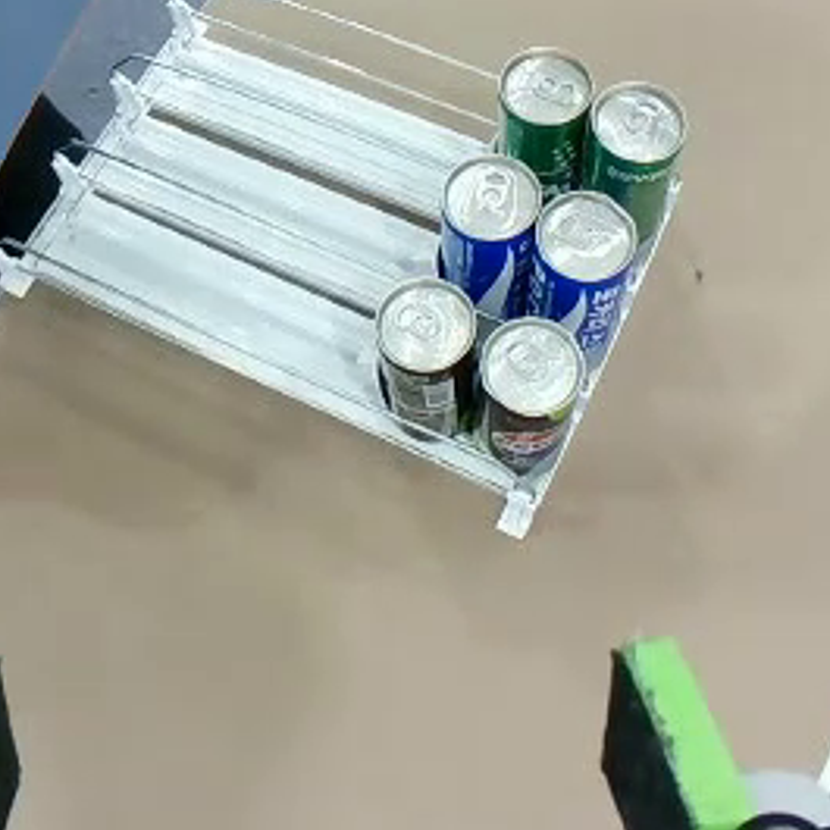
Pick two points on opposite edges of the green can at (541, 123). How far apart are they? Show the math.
Actual size ≈ 4.6 cm
Endpoints: (502, 123), (587, 123)
Apparent size = 587 - 502 = 85 px
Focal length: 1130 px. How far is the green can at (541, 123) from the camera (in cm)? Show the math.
Depth = focal length · actual size / apparent size = 1130 · 4.6 / 85 = 61.2 cm
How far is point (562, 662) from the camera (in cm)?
60.4
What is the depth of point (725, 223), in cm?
70.2
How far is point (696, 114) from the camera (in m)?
0.739
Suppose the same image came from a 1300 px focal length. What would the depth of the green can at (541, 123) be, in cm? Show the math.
Depth = focal length · actual size / apparent size = 1300 · 4.6 / 85 = 70.4 cm
